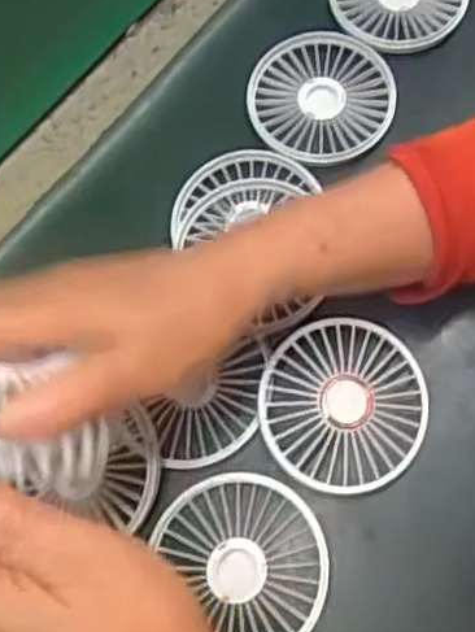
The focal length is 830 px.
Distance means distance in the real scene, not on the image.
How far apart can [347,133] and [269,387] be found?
16.0cm

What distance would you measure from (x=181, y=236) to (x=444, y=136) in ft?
0.528

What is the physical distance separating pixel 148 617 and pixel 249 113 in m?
0.295

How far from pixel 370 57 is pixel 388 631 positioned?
320 millimetres

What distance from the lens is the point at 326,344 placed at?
446 mm

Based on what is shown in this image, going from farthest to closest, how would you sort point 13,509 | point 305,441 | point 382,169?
point 305,441 > point 382,169 > point 13,509

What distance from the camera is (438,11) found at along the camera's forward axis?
0.502 m

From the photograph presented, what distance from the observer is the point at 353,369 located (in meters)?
0.440

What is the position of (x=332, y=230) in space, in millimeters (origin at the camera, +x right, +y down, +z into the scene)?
(42, -38, 368)

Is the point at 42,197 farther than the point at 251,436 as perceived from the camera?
Yes

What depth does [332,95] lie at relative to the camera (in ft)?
1.627

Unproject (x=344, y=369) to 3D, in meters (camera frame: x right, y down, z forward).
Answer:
(0.056, 0.027, 0.440)

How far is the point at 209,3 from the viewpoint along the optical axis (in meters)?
0.522

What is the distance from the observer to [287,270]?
0.358 meters

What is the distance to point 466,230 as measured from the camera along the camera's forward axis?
0.393 metres

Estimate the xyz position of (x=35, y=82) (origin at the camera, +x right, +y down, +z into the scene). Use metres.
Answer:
(-0.164, -0.191, 0.683)

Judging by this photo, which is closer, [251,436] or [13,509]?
[13,509]

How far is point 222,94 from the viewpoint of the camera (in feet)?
1.675

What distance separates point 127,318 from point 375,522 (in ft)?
0.618

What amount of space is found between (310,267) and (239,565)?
0.161 meters

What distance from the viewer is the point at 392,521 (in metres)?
0.440

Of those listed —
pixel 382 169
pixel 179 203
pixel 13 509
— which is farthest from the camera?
pixel 179 203
